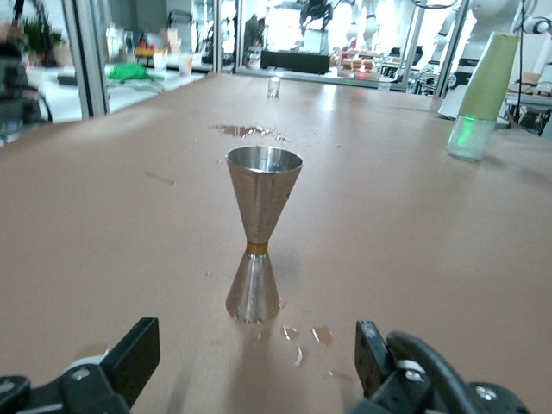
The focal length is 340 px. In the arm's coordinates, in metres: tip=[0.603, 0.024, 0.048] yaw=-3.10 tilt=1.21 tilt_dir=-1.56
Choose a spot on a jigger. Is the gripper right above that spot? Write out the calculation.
Jigger: at (260, 234)
Spot straight below the gripper: (255, 404)
Gap right in the image ≈ -0.002 m
Gap up in the image ≈ 0.069 m
Image right, in the arm's axes = (cos(yaw), sin(yaw)) = (cos(-3.10), sin(-3.10)) = (-0.999, -0.042)
Image up, in the arm's axes = (-sin(yaw), cos(yaw)) = (0.042, -0.999)
Move = gap right × image right + gap up × image up = -0.002 × (-0.999, -0.042) + 0.069 × (0.042, -0.999) = (0.005, -0.069) m
Target = tip + move = (0.603, 0.024) + (0.005, -0.069) = (0.608, -0.045) m
Distance to move = √(0.005² + (-0.069)²) = 0.069 m
Lined up (within 0.02 m)? 0.069 ≥ 0.02, so no
